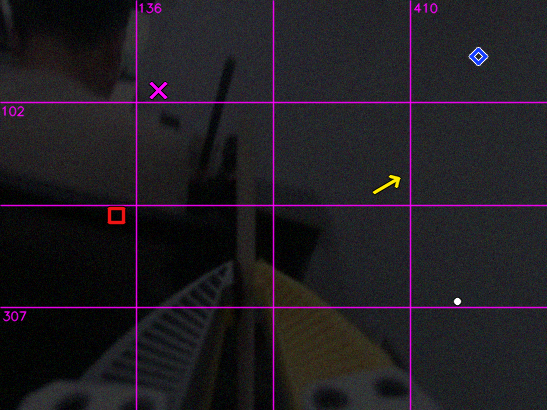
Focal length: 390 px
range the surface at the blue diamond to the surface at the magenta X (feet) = 4.5
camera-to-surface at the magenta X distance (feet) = 6.2
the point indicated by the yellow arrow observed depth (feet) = 5.6
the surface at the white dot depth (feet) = 3.9
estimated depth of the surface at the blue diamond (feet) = 4.5
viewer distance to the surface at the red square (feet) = 1.4
